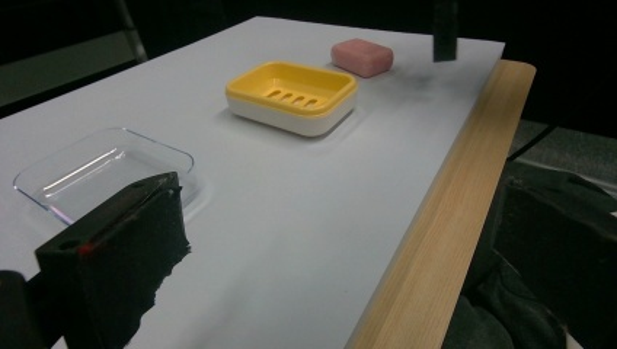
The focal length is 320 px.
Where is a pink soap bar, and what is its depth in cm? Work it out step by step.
Location: (363, 57)
Edge pixels: (332, 47), (390, 67)
Size in pixels = sqrt((390 - 332)^2 + (67 - 47)^2) = 61 px
Physical size: about 8.4 cm
Distance = focal length * physical size / size in pixels = 320 * 8.4 / 61 = 44.1 cm
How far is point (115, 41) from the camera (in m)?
1.567
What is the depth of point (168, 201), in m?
0.080
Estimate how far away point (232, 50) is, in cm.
54.8
